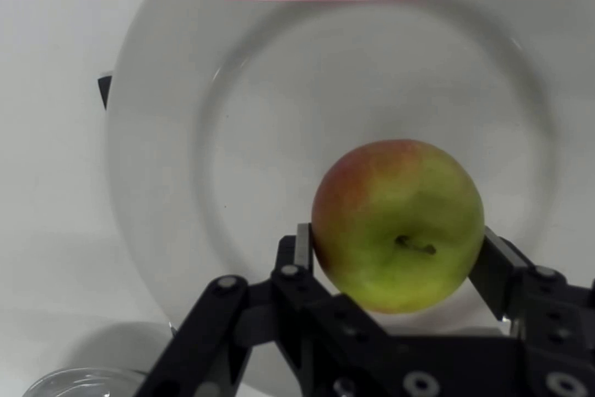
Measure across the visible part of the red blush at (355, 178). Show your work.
Physical size ≈ 4.8 cm
Opposite edges: (311, 212), (408, 139)
Size in the image = √((408 - 311)² + (212 - 139)²) = 121 px
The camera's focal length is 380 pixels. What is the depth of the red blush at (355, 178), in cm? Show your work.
Depth = focal length × physical size / size in the image = 380 × 4.8 / 121 = 15.1 cm
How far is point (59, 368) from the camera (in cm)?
25.5
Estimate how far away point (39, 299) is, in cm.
24.5
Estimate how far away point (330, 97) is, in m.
0.189
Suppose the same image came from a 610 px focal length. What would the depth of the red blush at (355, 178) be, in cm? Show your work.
Depth = focal length × physical size / size in the image = 610 × 4.8 / 121 = 24.2 cm
